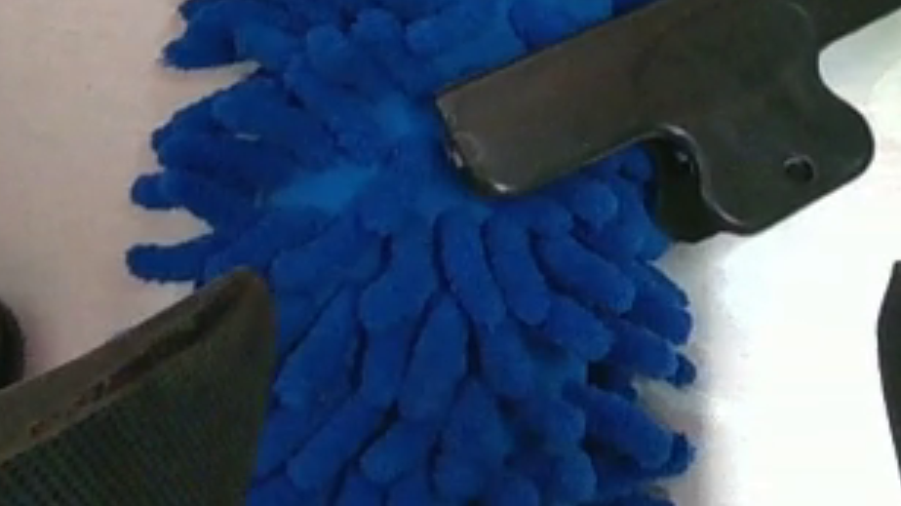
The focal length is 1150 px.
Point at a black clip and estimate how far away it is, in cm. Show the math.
Position in the image: (706, 74)
Edges: (662, 2), (761, 230)
Size in pixels = √((761 - 662)² + (230 - 2)²) = 249 px
Real size ≈ 4.2 cm
Depth = focal length × real size / size in pixels = 1150 × 4.2 / 249 = 19.4 cm
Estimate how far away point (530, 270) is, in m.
0.181
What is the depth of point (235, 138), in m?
0.185
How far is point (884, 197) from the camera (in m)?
0.218
